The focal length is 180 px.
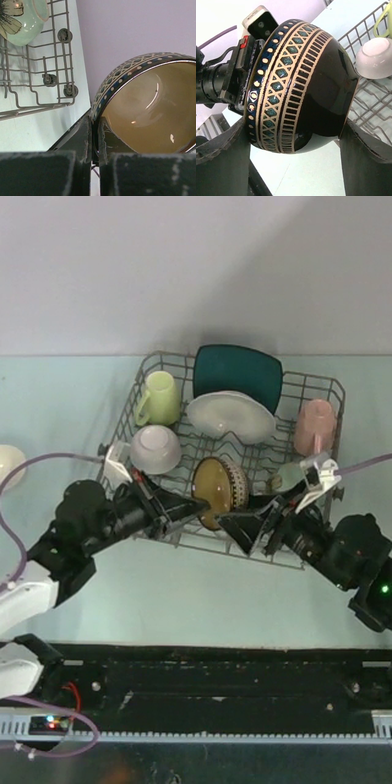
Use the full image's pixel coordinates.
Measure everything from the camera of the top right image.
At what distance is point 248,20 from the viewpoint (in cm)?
26.0

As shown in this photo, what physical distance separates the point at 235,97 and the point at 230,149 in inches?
5.48

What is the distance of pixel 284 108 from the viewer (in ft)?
0.350

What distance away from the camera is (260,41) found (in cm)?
24.5

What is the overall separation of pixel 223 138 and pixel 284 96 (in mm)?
40

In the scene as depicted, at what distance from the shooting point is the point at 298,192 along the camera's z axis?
0.371 metres

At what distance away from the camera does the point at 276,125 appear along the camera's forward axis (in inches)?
4.37

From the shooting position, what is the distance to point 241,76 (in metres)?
0.233

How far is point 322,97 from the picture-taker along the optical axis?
11.1cm

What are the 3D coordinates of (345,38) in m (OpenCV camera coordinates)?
(0.170, -0.196, 0.595)

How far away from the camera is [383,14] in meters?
0.425

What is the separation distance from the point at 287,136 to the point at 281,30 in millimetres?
67

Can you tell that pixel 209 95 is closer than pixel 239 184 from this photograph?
No

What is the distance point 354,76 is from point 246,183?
10.2cm

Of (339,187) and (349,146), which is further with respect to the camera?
(339,187)

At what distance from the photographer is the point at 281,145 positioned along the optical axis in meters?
0.120

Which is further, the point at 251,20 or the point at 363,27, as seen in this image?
the point at 363,27

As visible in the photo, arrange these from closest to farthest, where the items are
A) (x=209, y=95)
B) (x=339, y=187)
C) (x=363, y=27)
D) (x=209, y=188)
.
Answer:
(x=209, y=188) → (x=209, y=95) → (x=339, y=187) → (x=363, y=27)

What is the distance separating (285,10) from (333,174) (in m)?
0.677

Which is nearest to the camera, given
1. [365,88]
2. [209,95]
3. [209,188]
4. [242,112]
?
[209,188]

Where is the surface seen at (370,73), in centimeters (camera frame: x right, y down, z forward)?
(17.9, -5.7, 42.2)

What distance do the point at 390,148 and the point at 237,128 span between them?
3.42 inches

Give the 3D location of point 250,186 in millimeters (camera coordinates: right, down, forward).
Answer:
(-106, 216, 442)
